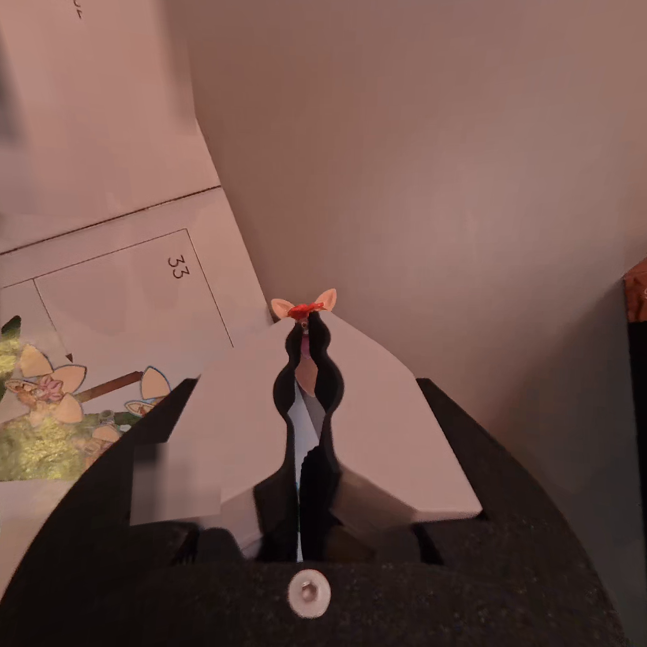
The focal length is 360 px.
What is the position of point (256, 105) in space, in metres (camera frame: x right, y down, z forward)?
(-0.031, -0.098, 0.169)

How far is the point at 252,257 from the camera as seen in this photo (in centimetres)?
16.2

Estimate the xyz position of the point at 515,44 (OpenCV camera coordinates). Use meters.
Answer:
(0.095, -0.137, 0.191)

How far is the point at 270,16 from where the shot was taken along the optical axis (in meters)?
0.17

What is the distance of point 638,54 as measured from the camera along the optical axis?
0.659ft

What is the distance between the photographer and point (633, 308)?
18.2cm

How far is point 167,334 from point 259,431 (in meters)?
0.10

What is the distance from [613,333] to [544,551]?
170 mm

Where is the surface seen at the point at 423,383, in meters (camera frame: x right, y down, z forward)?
(0.026, 0.016, 0.094)

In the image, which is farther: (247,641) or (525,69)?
(525,69)

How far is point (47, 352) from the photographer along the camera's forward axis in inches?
5.69

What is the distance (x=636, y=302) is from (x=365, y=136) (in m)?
0.15

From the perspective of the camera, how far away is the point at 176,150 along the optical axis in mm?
161

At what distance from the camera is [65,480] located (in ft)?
0.46

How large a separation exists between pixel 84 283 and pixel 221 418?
0.367ft

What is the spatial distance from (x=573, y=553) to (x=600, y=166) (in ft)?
0.67

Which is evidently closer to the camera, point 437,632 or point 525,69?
point 437,632

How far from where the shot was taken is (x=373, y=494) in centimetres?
6.5

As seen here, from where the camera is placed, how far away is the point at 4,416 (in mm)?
139

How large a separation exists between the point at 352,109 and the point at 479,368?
0.448 ft
